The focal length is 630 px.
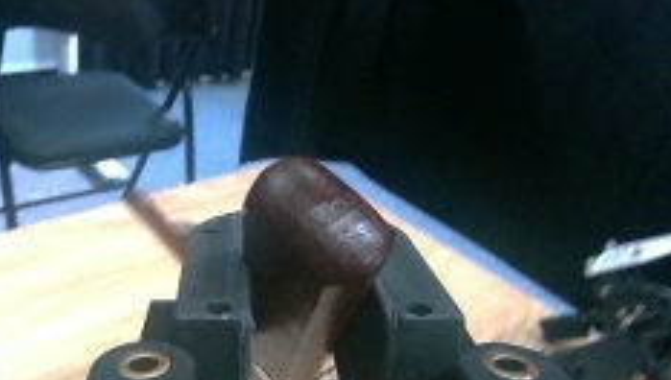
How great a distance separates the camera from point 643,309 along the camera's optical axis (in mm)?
494

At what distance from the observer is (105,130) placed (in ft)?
4.002

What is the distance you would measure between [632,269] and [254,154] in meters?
1.453

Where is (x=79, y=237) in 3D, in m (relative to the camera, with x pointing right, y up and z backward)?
(-0.253, -0.046, -0.587)

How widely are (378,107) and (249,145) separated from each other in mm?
397

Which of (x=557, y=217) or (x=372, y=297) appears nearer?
(x=372, y=297)

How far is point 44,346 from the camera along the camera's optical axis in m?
0.451

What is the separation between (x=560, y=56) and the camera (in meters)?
1.410

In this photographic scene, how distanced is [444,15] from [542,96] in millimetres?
307

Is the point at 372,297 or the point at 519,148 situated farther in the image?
the point at 519,148

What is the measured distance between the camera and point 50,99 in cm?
131.2

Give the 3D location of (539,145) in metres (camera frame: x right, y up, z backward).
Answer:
(0.437, 0.093, -1.471)

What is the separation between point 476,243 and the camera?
162.7 cm

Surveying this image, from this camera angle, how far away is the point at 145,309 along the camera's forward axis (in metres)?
0.519

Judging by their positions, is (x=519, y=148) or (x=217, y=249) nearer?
(x=217, y=249)

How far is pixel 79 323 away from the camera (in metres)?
0.483

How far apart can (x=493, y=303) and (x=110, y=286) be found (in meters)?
0.376

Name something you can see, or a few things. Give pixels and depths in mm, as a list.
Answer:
- rounded brown handle [315, 220]: 83 mm
